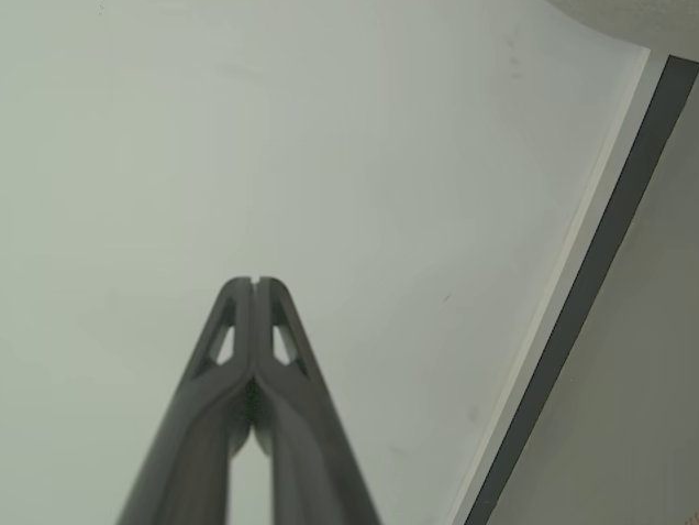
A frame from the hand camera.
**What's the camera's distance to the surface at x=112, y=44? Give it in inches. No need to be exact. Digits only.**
19

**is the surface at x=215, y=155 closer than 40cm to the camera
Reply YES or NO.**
NO

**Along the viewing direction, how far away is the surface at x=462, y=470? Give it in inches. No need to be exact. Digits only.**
33

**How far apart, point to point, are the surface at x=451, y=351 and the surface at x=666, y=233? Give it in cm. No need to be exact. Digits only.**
28

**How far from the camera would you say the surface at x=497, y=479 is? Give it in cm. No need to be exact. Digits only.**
85

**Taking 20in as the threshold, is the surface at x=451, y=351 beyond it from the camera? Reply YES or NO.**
YES

